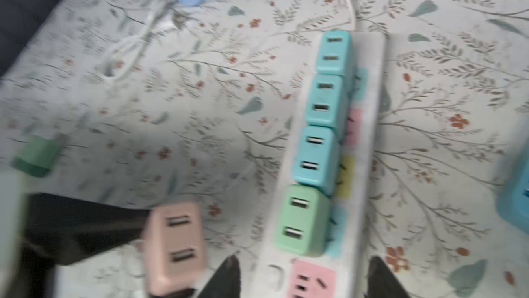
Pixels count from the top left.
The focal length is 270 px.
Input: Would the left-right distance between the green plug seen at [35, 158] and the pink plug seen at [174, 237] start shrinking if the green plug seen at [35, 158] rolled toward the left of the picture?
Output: no
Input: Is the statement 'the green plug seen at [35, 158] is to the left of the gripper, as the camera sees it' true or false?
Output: true
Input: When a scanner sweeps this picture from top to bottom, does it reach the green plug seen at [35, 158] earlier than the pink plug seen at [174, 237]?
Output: yes
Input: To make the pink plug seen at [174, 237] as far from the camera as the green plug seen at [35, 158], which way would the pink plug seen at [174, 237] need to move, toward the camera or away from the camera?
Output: away from the camera
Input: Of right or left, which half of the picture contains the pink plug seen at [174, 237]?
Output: left
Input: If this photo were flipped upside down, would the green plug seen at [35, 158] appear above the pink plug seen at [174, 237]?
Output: no
